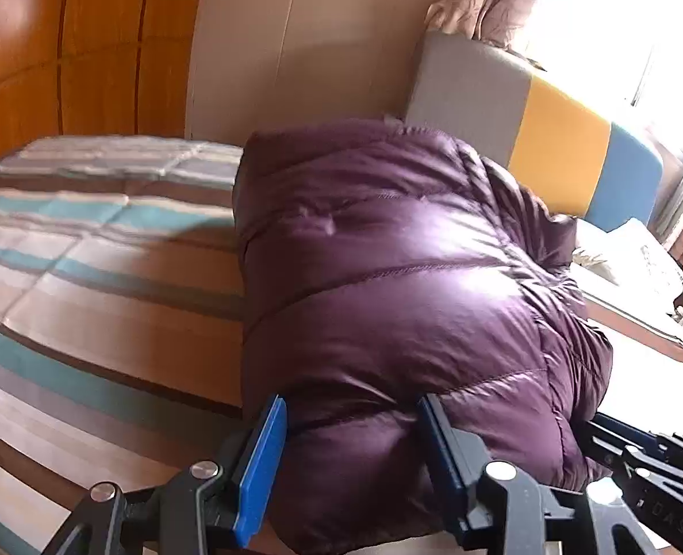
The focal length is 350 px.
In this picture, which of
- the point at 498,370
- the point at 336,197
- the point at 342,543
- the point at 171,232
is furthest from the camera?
the point at 171,232

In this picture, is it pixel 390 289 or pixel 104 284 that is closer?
pixel 390 289

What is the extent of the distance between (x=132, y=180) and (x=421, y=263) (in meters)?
0.383

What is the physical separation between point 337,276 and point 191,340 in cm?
12.9

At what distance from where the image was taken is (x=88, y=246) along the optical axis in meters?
0.264

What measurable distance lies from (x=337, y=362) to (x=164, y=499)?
0.072 metres

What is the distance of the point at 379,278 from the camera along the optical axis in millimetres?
142

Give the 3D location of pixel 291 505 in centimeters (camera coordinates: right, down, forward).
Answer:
(-1.6, 7.2, 9.5)

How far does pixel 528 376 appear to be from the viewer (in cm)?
12.0

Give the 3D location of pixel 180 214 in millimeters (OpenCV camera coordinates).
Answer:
(-163, -67, 332)

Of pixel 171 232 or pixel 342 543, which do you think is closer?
pixel 342 543

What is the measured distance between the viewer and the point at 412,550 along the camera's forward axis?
14.1cm

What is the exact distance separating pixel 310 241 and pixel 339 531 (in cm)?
12.1

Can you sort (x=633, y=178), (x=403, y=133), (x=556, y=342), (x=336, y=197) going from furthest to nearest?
(x=633, y=178) → (x=403, y=133) → (x=336, y=197) → (x=556, y=342)

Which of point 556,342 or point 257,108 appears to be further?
point 257,108

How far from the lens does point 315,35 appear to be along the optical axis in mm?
1096

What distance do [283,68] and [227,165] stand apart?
0.995 m

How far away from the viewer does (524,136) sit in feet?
3.142

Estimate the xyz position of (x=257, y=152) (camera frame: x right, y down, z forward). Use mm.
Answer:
(-60, -91, 240)

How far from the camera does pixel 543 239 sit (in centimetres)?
21.4

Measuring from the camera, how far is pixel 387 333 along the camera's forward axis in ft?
0.400

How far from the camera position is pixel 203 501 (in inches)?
2.46

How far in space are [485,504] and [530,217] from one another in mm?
203
